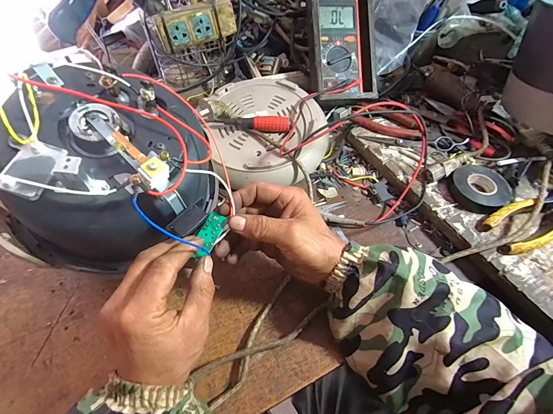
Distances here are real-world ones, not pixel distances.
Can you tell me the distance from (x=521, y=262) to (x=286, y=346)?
30.0cm

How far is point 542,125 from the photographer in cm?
40.7

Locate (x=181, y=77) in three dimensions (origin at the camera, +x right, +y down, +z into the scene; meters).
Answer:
(-0.192, -0.262, 0.605)

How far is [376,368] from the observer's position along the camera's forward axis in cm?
30.5

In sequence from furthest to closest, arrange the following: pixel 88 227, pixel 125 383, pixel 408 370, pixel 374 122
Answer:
pixel 374 122
pixel 408 370
pixel 88 227
pixel 125 383

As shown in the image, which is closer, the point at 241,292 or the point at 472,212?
the point at 241,292

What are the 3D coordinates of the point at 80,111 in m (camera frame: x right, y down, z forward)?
(-0.173, -0.085, 0.265)

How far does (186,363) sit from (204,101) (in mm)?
363

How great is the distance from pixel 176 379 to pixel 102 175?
0.18m

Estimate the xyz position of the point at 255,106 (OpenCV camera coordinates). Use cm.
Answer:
(-3.6, -16.7, 50.0)

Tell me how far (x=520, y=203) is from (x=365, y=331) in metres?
0.28

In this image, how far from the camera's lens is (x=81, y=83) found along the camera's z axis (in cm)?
28.5

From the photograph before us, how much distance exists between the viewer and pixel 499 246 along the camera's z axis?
0.37 metres

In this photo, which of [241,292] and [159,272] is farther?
[241,292]

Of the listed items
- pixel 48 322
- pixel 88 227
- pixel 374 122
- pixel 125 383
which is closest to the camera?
pixel 125 383

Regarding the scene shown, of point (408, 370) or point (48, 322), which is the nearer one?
point (408, 370)

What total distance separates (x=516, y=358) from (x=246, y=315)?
269 millimetres

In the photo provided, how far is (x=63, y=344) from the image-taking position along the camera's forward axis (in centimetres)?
33.0

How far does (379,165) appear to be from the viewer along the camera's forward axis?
47.2 centimetres

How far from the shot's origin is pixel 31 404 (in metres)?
0.30

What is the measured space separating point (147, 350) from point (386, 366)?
0.23 meters

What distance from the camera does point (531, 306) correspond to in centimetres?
33.9

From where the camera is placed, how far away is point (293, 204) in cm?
30.3
